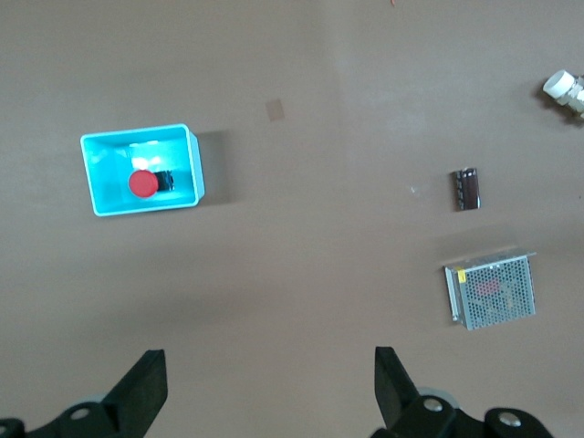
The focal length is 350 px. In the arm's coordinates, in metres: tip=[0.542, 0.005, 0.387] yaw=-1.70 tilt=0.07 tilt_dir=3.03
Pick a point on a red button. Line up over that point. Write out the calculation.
Red button: pixel (142, 180)
Spot straight below the gripper: (288, 223)
Error right in the picture ~ -0.188 m
Error up in the picture ~ 0.074 m
Picture right, in the arm's axes = (cos(yaw), sin(yaw)) = (cos(-1.70), sin(-1.70)) = (-0.129, -0.992)
Picture up, in the arm's axes = (-sin(yaw), cos(yaw)) = (0.992, -0.129)
Move = error right * picture right + error up * picture up = -0.188 * (-0.129, -0.992) + 0.074 * (0.992, -0.129) = (0.098, 0.177) m
Target = tip + move = (0.542, 0.005) + (0.098, 0.177) = (0.640, 0.182) m
Distance to move = sqrt(0.098**2 + 0.177**2) = 0.202 m
Lined up already (within 0.02 m)? 0.202 >= 0.02, so no
